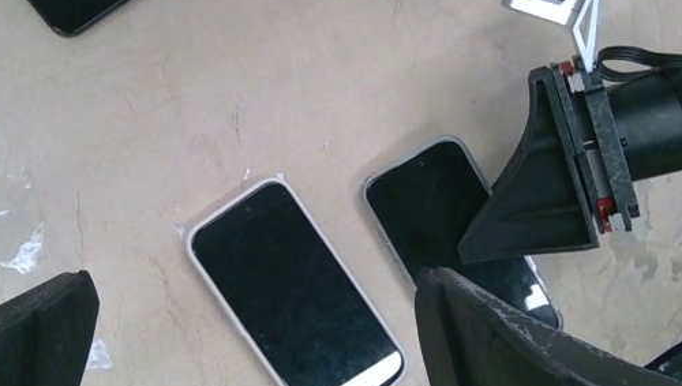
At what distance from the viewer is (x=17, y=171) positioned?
32.0 cm

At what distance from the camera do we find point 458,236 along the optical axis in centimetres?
40.0

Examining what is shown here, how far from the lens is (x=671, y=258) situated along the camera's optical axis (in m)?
0.465

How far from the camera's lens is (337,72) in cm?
39.5

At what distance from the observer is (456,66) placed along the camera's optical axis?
42.6 centimetres

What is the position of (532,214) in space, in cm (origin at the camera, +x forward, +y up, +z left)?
(34.7, -1.2, -10.9)

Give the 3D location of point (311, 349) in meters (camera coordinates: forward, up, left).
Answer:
(0.351, -0.093, 0.018)

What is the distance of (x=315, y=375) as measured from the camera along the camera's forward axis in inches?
13.78

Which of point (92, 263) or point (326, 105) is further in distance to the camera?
point (326, 105)

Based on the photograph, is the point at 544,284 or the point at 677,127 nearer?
the point at 677,127

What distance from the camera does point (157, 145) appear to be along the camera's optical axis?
0.349 metres

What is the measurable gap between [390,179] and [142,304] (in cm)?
17.4

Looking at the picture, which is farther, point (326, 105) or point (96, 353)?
point (326, 105)

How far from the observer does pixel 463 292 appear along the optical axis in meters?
0.124

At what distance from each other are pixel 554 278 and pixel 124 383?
0.296 meters

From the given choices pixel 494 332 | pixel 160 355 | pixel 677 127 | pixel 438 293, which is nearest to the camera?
pixel 494 332

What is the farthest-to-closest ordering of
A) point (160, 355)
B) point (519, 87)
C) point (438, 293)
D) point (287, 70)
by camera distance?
point (519, 87) > point (287, 70) > point (160, 355) > point (438, 293)

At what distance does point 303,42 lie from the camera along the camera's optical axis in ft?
1.279

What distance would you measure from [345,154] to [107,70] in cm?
15.9

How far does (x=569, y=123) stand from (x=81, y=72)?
27.9cm

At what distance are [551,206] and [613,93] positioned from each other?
6.9 cm

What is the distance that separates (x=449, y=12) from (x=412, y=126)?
92mm

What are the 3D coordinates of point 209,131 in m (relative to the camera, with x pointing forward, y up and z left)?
(0.360, 0.038, 0.083)
